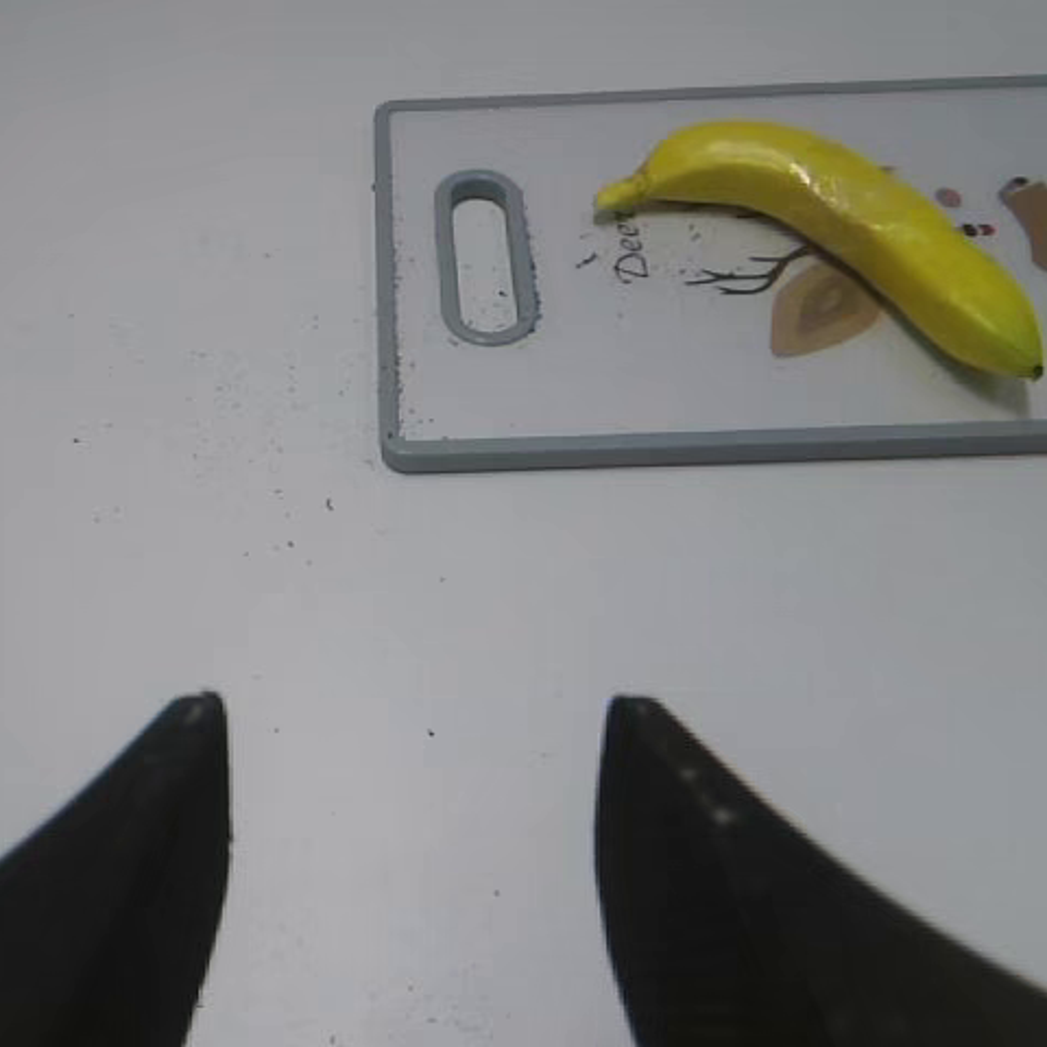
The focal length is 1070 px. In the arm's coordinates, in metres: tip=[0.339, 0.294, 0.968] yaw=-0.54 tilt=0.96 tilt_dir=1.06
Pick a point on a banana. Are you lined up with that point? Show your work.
Banana: at (792, 175)
Going straight down, the gripper lands: below the picture
Offset right in the picture ≈ 0.154 m
Offset up in the picture ≈ 0.325 m
Picture right, in the arm's axes = (cos(yaw), sin(yaw)) = (cos(-0.54), sin(-0.54)) = (0.858, -0.514)
Picture up, in the arm's axes = (-sin(yaw), cos(yaw)) = (0.514, 0.858)
Move = offset right × picture right + offset up × picture up = 0.154 × (0.858, -0.514) + 0.325 × (0.514, 0.858) = (0.299, 0.200) m
New position = tip + move = (0.339, 0.294) + (0.299, 0.200) = (0.638, 0.494) m
Length of the move = √(0.299² + 0.200²) = 0.360 m
Lined up (within 0.02 m)? 0.360 ≥ 0.02, so no
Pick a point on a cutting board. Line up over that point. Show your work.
Cutting board: at (666, 337)
Going straight down, the gripper lands: below the picture
Offset right in the picture ≈ 0.099 m
Offset up in the picture ≈ 0.263 m
Picture right, in the arm's axes = (cos(yaw), sin(yaw)) = (cos(-0.54), sin(-0.54)) = (0.858, -0.514)
Picture up, in the arm's axes = (-sin(yaw), cos(yaw)) = (0.514, 0.858)
Move = offset right × picture right + offset up × picture up = 0.099 × (0.858, -0.514) + 0.263 × (0.514, 0.858) = (0.220, 0.175) m
New position = tip + move = (0.339, 0.294) + (0.220, 0.175) = (0.559, 0.469) m
Length of the move = √(0.220² + 0.175²) = 0.281 m
Lined up already (within 0.02 m)? 0.281 ≥ 0.02, so no
